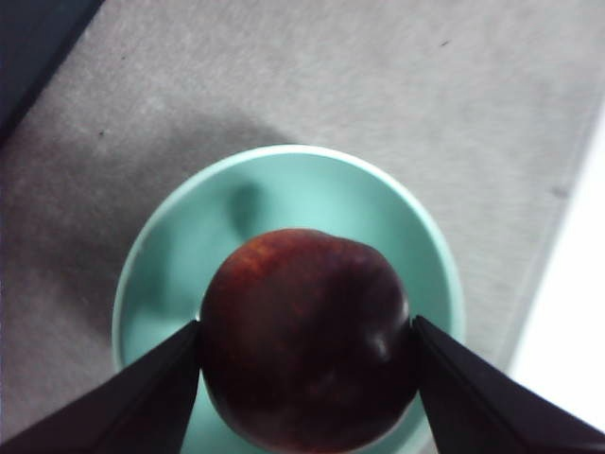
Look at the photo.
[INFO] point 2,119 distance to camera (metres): 0.170
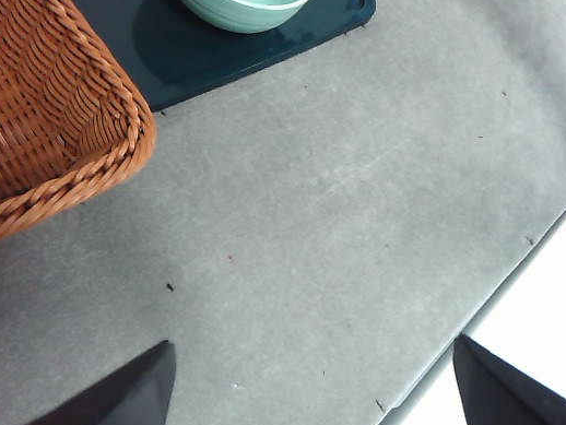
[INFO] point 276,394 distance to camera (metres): 0.307
